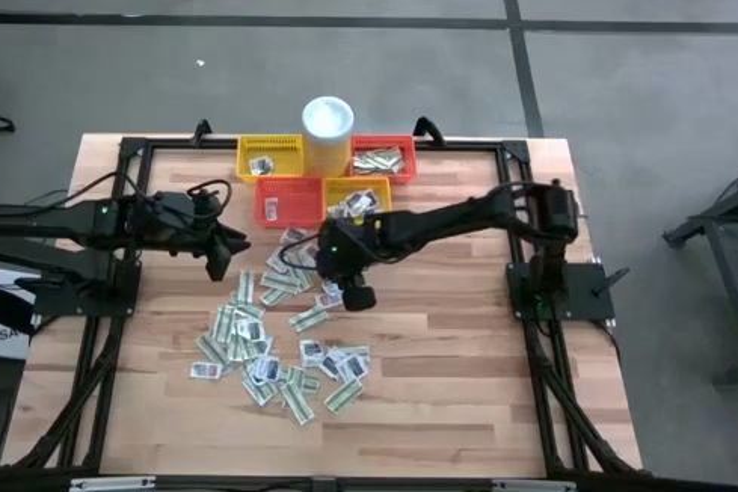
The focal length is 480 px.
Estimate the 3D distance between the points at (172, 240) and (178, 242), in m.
0.01
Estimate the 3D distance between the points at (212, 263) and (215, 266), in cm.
0.9
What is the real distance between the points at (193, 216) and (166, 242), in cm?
6.0
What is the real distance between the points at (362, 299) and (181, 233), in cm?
37.0
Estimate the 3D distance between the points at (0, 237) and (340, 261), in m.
0.58
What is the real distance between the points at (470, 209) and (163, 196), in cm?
46.2
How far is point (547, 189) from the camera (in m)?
0.72
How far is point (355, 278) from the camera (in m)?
0.95
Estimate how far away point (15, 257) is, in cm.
80.2
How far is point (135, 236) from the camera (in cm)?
72.3
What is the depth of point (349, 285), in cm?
95.9
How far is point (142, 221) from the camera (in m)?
0.73
